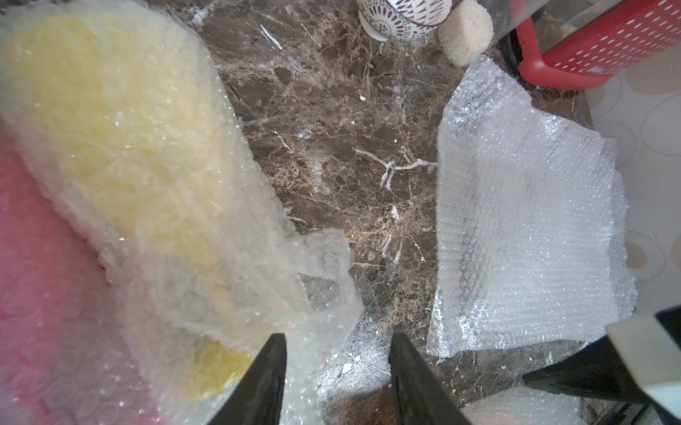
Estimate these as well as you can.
hey which is further back, pixel (521,176) or pixel (389,137)
Use a full sentence.

Of the pair pixel (521,176) and pixel (389,137), the one farther out is pixel (521,176).

please estimate depth for pixel (93,313)
Use a full sentence.

Pixel (93,313) has a depth from the camera of 115 mm.

How much distance lies between pixel (93,313) and pixel (245,183), point to point? Use a full sentence.

A straight line from pixel (93,313) to pixel (245,183) would be 92 mm long.

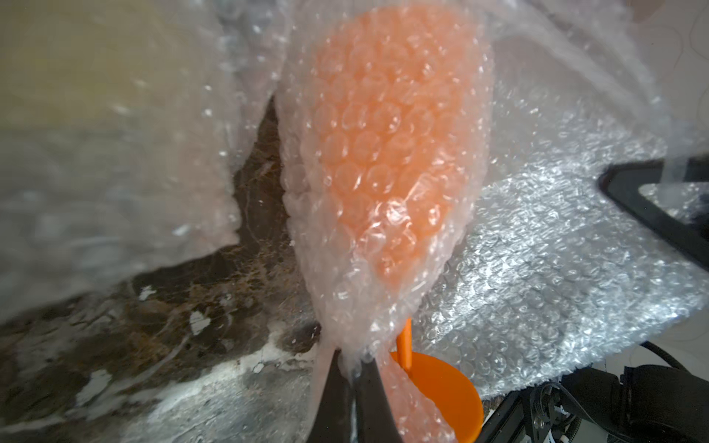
hey which is further back, pixel (291,419) or pixel (71,320)
Use a full sentence.

Of the pair pixel (291,419) and pixel (71,320), the one farther out is pixel (291,419).

please estimate depth for pixel (643,395)
Use a full sentence.

Pixel (643,395) has a depth from the camera of 280 mm.

How much distance lies between pixel (643,395) and pixel (291,419), point to point? Use a full sentence.

A straight line from pixel (643,395) to pixel (291,419) would be 398 mm long.

